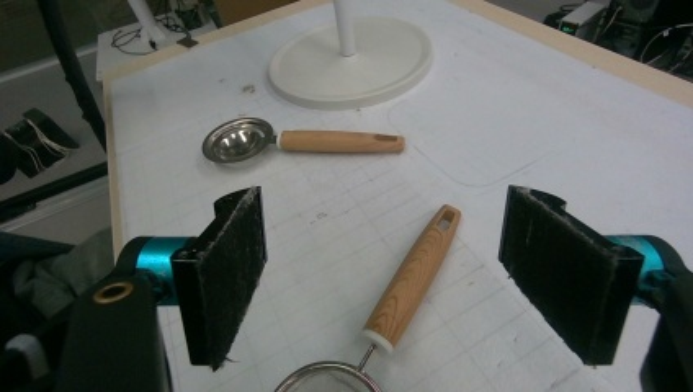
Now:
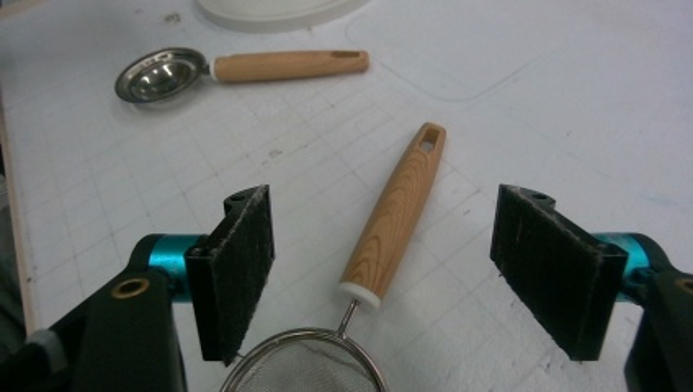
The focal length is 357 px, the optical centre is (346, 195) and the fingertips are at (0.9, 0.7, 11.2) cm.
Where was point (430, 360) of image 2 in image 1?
out of view
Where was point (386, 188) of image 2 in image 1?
[407, 257]
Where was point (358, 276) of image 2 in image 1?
[378, 326]
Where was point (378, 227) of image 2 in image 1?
[397, 289]
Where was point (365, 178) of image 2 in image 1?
[391, 245]
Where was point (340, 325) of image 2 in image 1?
[360, 363]
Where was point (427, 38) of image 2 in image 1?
[455, 127]
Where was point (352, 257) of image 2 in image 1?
[375, 311]
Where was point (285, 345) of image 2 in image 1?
[317, 373]
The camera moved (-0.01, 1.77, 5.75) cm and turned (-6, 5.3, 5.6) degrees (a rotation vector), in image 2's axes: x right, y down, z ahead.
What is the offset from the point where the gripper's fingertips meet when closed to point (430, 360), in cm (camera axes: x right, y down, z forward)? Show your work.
Same point in image 1: out of view, so can't triangulate
Depth: about 15.8 cm
Right of the camera = (x - centre x) * depth / focal length = (430 - 346) * 15.8 / 357 = 3.7 cm
Down from the camera = (y - centre y) * depth / focal length = (360 - 195) * 15.8 / 357 = 7.3 cm
From the fingertips = (right, down, depth) - fingertips = (3.7, 7.3, 15.8) - (0.9, 0.7, 11.2) = (2.8, 6.6, 4.6) cm
Is that point where the fingertips would close? no
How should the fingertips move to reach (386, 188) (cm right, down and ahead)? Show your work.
Same point in image 1: (407, 257)
Lens distortion: small
Corrected for the turn = (407, 257) rotated by (6, -5.3, -5.6) degrees = (377, 214)
Shift in y = 214 - 188 = 26 px
Pixels from centre = 214 - 195 = 19 px
Depth = (focal length * move down - pixels from centre * move ahead) / shift = (357 * 1.77 - 19 * 5.75) / 26 = (631.89 - 109.25) / 26 = 522.64 / 26 = 20.1 cm
Right of the camera = (x - centre x) * depth / focal length = (386 - 346) * 20.1 / 357 = 2.3 cm
Down from the camera = (y - centre y) * depth / focal length = (188 - 195) * 20.1 / 357 = -0.4 cm
From the fingertips = (right, down, depth) - fingertips = (2.3, -0.4, 20.1) - (0.9, 0.7, 11.2) = (1.4, -1.1, 8.9) cm
Is that point where the fingertips would close? no
